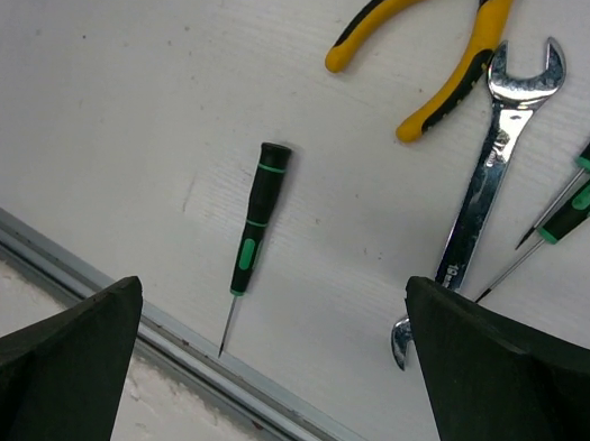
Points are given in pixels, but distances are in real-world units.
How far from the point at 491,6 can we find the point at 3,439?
242 mm

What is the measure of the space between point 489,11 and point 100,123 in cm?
25.6

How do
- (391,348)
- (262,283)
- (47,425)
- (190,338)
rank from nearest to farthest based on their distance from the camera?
(47,425) → (391,348) → (262,283) → (190,338)

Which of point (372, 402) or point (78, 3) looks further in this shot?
point (78, 3)

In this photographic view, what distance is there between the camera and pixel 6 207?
357mm

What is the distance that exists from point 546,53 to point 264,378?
24.3cm

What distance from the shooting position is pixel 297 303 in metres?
0.274

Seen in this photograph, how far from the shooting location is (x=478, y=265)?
23.5cm

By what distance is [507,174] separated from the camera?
0.744 ft

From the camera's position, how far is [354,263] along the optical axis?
259mm

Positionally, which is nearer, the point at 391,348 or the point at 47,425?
the point at 47,425

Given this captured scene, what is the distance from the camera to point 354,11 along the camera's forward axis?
245mm

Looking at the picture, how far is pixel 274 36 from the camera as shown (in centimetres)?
26.2

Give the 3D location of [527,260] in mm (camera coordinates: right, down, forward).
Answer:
(118, 21, 227)

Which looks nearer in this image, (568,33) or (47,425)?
(47,425)

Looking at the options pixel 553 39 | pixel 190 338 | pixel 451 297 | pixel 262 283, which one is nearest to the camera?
pixel 451 297

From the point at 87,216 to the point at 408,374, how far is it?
0.822ft

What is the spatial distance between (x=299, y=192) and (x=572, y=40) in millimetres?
155

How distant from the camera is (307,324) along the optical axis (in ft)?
0.896

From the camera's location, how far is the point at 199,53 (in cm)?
28.0

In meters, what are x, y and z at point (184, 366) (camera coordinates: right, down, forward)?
(-0.078, 0.104, 0.310)

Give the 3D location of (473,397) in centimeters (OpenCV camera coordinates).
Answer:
(4.0, 4.0, 10.0)

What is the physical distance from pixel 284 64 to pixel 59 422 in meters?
0.222
